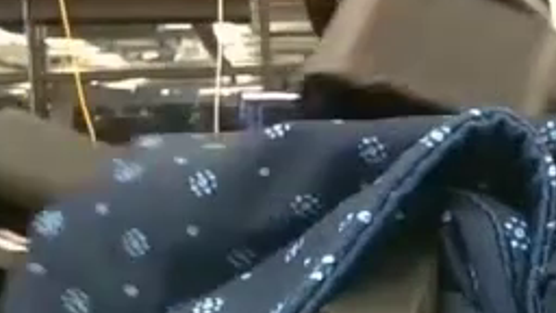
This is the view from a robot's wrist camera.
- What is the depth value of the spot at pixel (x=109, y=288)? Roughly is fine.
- About 5 inches
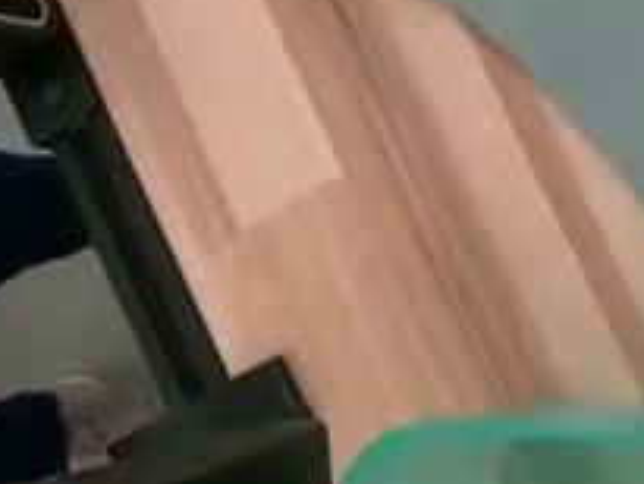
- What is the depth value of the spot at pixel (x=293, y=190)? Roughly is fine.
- About 11 inches
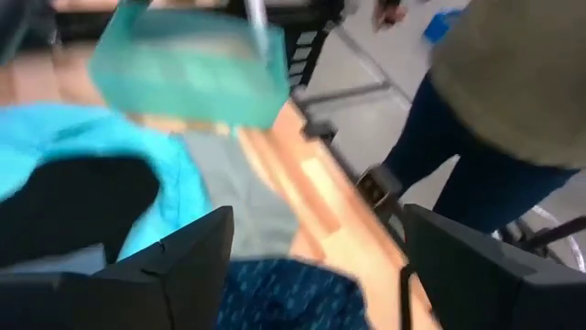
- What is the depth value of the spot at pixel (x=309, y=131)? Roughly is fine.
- About 18 inches
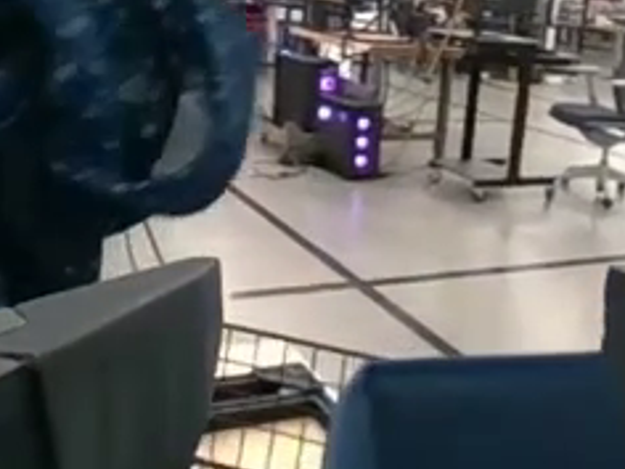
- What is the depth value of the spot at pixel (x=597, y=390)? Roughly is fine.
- About 19 inches
